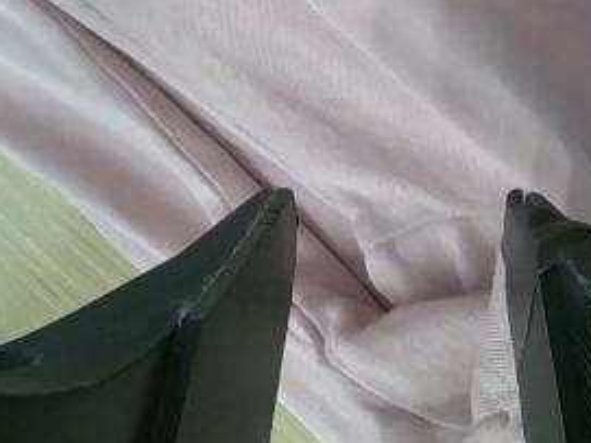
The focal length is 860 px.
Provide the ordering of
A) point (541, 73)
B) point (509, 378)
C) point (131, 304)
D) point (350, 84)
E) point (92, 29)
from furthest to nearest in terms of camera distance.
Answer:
point (92, 29) > point (350, 84) > point (509, 378) > point (541, 73) > point (131, 304)

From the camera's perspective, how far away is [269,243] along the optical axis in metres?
0.12

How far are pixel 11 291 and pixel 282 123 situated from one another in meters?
0.31

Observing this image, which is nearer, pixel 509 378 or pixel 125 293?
pixel 125 293

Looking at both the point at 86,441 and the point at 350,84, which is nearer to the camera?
the point at 86,441

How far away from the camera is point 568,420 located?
9.8 centimetres

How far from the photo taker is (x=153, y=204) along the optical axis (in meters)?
0.31

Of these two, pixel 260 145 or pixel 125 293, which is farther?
pixel 260 145

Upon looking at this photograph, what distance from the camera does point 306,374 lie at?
261 mm

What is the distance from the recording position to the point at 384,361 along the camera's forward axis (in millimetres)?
215

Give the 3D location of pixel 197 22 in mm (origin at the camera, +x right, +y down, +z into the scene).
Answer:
(-28, -57, 245)

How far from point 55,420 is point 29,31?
293 mm

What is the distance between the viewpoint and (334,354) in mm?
228

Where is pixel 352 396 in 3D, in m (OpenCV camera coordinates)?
(0.016, 0.047, 0.240)

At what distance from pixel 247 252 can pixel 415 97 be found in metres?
0.10

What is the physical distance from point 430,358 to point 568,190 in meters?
0.06

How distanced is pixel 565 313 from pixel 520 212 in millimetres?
40

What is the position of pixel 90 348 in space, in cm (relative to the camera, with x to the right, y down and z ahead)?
(-1.7, 1.1, 7.9)

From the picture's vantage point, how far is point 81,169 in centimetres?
33.7

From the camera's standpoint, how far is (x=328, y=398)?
0.847 ft

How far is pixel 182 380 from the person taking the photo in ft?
0.28

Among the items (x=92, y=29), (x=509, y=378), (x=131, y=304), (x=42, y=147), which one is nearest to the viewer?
(x=131, y=304)

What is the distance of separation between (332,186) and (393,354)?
0.158 feet
